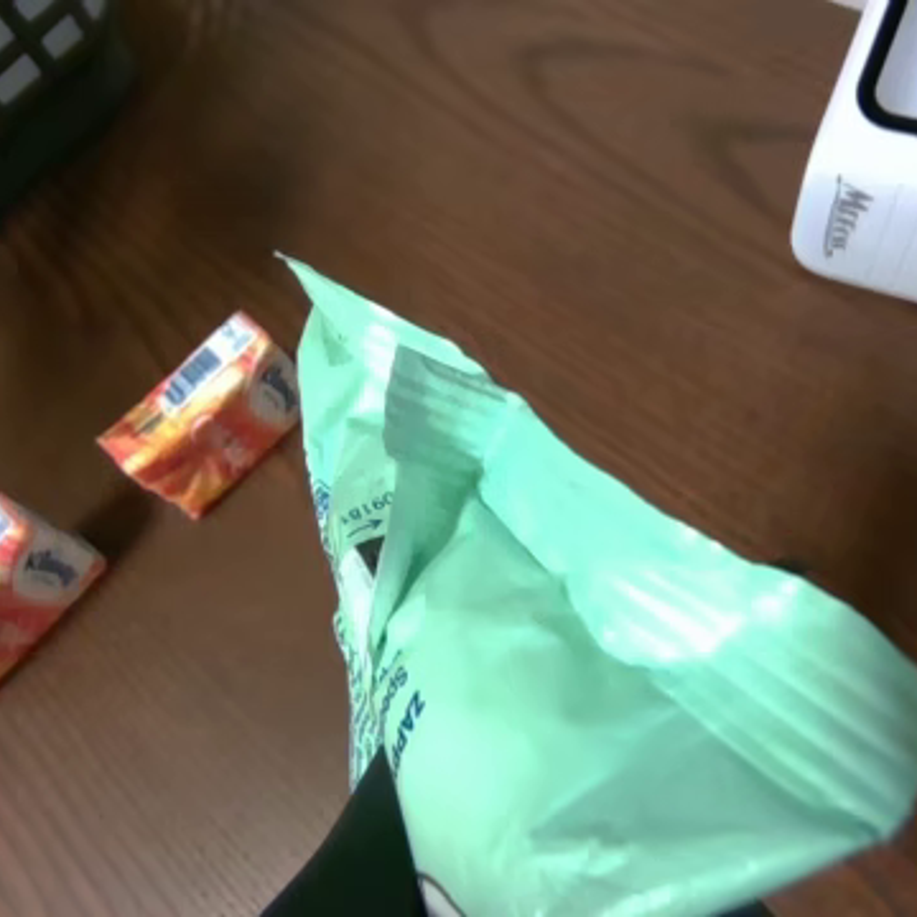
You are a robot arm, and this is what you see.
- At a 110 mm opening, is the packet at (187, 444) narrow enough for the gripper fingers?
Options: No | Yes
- Yes
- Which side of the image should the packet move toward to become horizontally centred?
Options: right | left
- right
